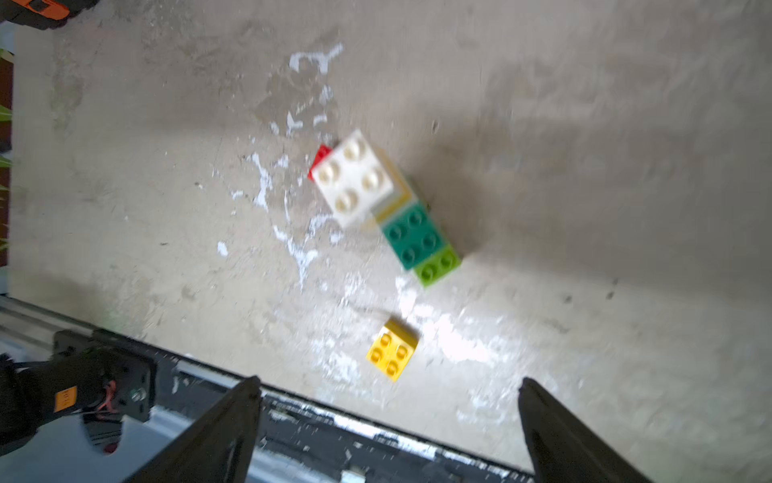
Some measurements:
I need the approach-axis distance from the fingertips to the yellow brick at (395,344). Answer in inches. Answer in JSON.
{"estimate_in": 4.0}
